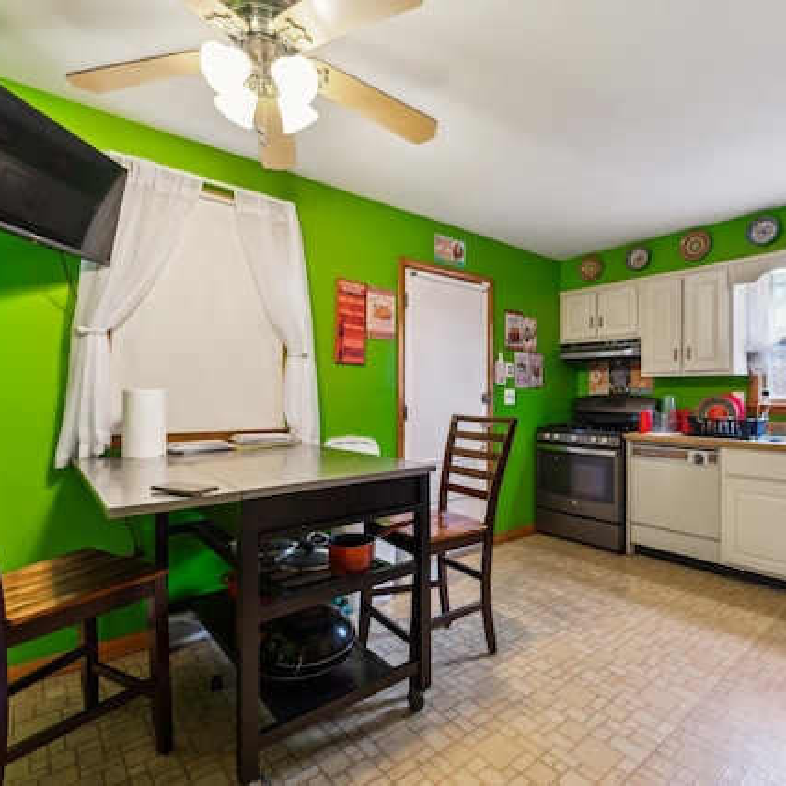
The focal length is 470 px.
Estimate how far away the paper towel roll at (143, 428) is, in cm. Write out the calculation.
Edge pixels: (143, 388), (143, 459)
True size ≈ 30.2 cm
Size in pixels = 459 - 388 = 71 px
Depth = focal length · true size / size in pixels = 470 · 30.2 / 71 = 199.9 cm
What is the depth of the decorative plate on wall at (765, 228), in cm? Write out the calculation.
Edge pixels: (745, 231), (781, 230)
True size ≈ 25.5 cm
Size in pixels = √((781 - 745)² + (231 - 230)²) = 36 px
Depth = focal length · true size / size in pixels = 470 · 25.5 / 36 = 332.9 cm
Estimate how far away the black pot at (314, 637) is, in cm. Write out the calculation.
Edge pixels: (260, 659), (355, 627)
True size ≈ 36.3 cm
Size in pixels = √((355 - 260)² + (659 - 627)²) = 100 px
Depth = focal length · true size / size in pixels = 470 · 36.3 / 100 = 170.6 cm
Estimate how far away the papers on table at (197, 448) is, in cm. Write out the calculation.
Edge pixels: (166, 450), (233, 444)
True size ≈ 31.3 cm
Size in pixels = √((233 - 166)² + (450 - 444)²) = 67 px
Depth = focal length · true size / size in pixels = 470 · 31.3 / 67 = 219.6 cm
